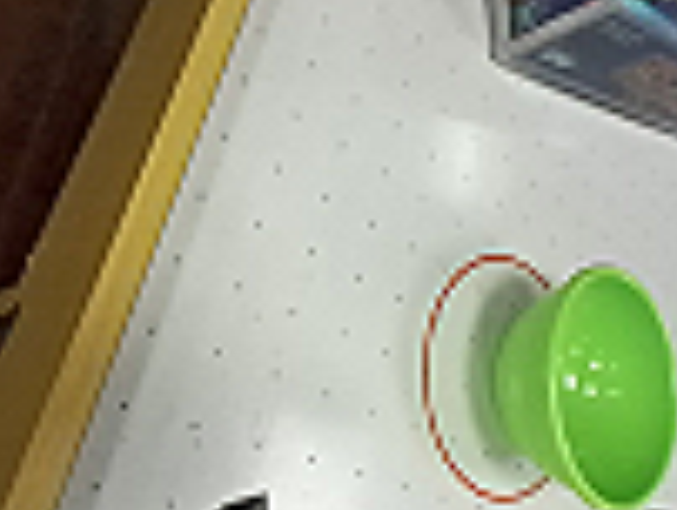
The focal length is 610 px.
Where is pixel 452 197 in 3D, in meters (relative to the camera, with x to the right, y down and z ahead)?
(0.058, -0.029, 0.307)

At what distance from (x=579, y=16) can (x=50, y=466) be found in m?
0.31

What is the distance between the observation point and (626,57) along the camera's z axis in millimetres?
349

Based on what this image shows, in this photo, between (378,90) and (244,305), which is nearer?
(244,305)

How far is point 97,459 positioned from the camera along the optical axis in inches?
7.65

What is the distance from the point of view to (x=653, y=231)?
1.386 feet

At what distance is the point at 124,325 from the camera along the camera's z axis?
0.19m

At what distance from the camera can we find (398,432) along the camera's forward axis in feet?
0.88

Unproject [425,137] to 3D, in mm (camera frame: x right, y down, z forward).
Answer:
(43, -58, 302)

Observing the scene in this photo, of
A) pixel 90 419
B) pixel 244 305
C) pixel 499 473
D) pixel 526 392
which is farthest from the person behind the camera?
pixel 499 473

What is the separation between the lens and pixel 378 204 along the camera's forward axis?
27.8cm

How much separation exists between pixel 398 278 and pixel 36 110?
85.4 cm

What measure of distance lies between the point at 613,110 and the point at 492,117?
0.411 ft

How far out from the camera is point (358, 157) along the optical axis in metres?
0.28

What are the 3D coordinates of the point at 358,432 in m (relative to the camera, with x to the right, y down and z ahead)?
(0.009, 0.075, 0.255)

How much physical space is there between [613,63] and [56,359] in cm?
33.1

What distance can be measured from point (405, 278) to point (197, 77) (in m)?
0.13

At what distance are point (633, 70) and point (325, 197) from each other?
22.6 cm

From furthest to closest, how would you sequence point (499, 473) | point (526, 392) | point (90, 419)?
point (499, 473), point (526, 392), point (90, 419)

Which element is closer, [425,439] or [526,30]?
[425,439]

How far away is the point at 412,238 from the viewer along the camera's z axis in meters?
0.29

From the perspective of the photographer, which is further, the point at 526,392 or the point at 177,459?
the point at 526,392

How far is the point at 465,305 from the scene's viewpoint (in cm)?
30.3
